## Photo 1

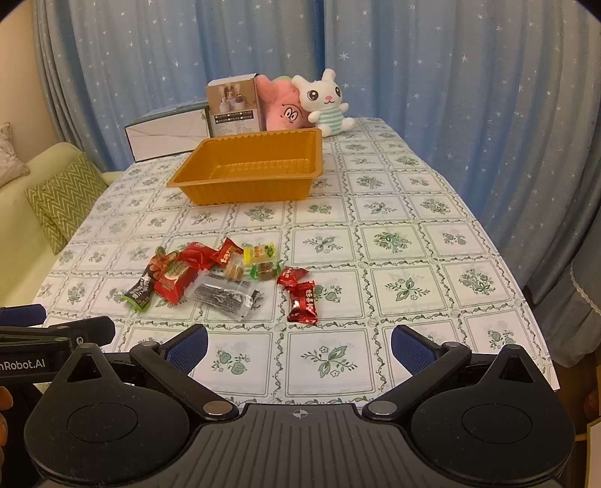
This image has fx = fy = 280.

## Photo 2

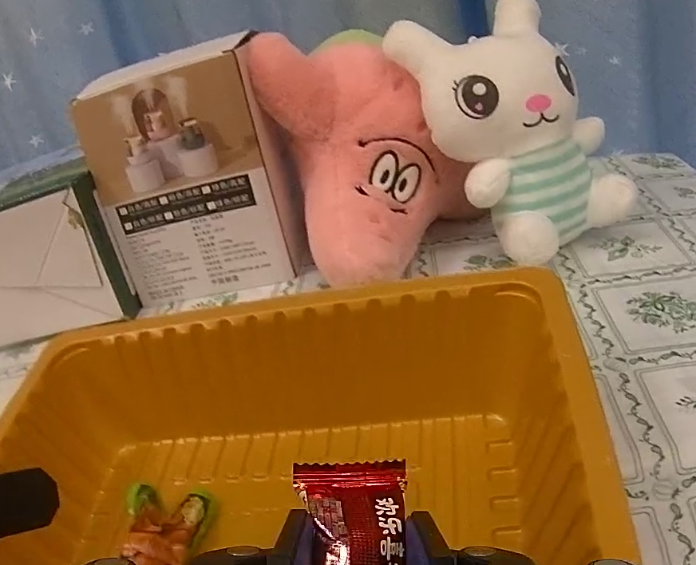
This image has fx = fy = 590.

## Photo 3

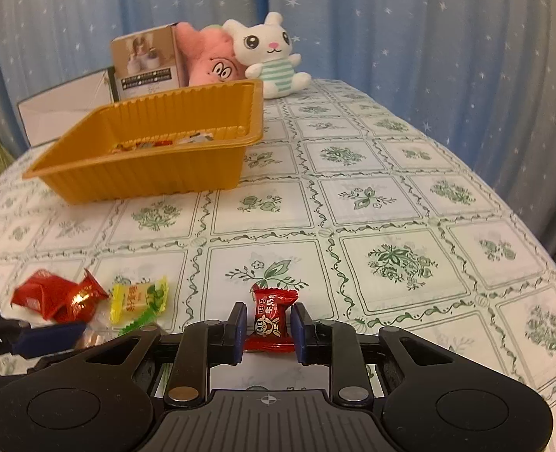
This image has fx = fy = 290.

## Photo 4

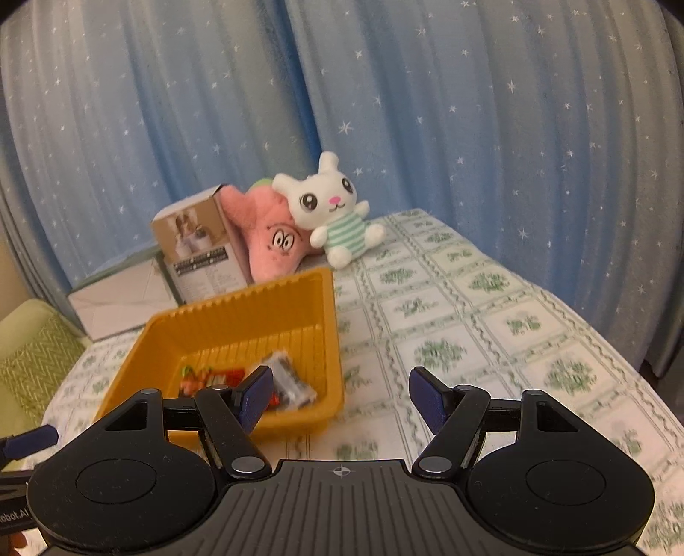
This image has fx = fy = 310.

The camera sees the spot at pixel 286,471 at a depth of 2.2 in.
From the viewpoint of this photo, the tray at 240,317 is 15.7 in away.
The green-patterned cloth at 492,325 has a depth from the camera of 12.7 in.
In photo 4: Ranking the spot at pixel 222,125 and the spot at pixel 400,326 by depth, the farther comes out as the spot at pixel 222,125.
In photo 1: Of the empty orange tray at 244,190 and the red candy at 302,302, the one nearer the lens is the red candy.
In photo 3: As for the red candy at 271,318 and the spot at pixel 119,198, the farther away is the spot at pixel 119,198.
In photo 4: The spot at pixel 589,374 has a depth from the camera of 8.8 in.
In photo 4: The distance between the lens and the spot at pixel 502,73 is 20.7 in.
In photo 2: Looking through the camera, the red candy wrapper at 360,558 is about 4.8 in away.
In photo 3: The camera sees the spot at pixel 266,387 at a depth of 5.4 in.
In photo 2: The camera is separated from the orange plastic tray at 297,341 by 11.1 in.
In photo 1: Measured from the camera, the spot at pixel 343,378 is 10.0 in away.
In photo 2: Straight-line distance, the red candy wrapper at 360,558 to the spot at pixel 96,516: 8.5 in.
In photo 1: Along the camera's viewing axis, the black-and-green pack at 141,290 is 13.4 in out.
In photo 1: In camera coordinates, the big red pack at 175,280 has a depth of 13.0 in.
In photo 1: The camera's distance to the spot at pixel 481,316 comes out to 11.0 in.
